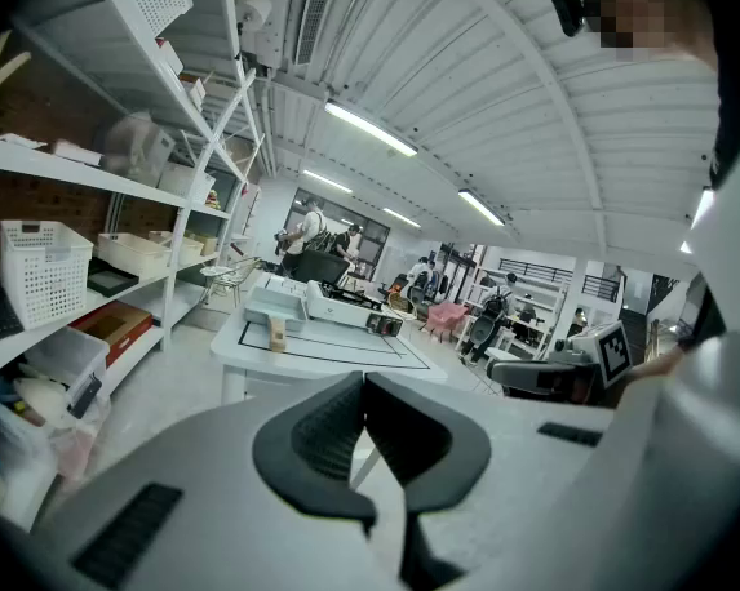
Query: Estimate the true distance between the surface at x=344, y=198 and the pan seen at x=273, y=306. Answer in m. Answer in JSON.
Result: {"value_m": 4.69}
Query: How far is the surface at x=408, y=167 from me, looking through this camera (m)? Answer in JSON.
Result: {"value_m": 3.11}
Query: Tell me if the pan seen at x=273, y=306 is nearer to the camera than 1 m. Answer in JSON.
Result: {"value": true}
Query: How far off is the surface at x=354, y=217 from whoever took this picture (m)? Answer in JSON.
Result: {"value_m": 4.68}
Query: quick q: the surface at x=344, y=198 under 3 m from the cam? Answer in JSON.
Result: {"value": false}
